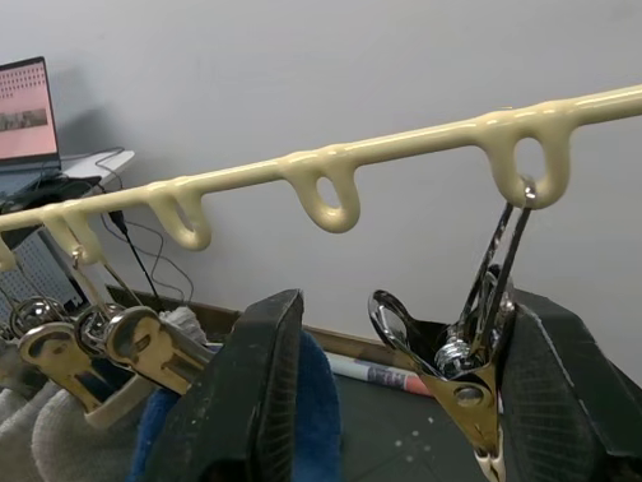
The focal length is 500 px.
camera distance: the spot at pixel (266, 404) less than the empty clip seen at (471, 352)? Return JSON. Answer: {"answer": true}
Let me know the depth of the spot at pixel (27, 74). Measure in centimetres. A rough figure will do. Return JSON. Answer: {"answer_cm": 107}
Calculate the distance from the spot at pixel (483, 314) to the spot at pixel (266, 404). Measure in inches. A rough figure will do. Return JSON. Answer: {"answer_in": 2}
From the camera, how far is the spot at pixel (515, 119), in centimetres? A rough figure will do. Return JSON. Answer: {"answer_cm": 8}
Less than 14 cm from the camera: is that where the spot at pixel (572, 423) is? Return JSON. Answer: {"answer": true}
